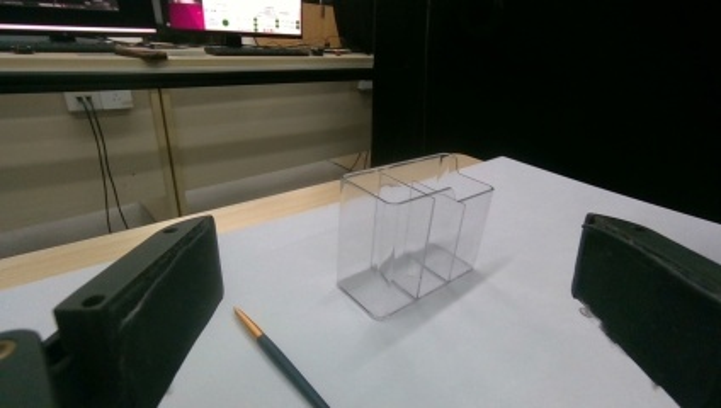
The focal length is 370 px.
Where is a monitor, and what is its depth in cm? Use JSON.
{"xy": [232, 21], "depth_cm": 162.5}
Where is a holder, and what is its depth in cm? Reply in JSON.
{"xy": [414, 204], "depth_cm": 25.1}
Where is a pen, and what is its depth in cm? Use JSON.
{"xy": [271, 351], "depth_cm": 24.6}
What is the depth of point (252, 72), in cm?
109.3
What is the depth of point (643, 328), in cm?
6.5
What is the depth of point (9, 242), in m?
1.139
